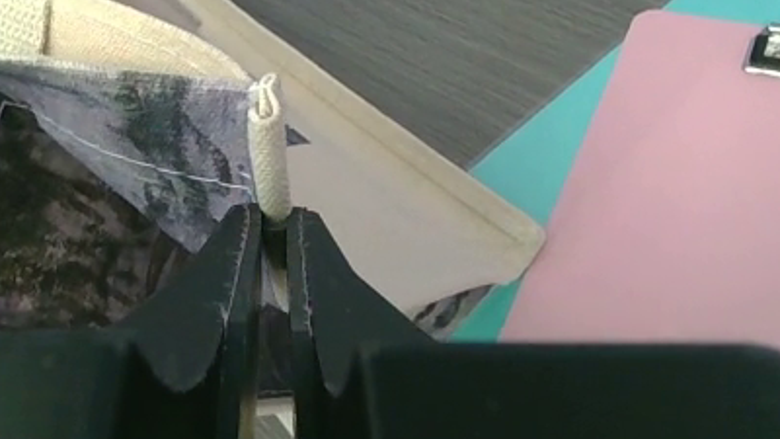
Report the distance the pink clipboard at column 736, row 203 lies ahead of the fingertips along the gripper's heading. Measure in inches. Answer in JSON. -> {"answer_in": 4.6}
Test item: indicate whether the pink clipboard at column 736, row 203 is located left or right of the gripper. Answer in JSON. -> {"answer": "right"}
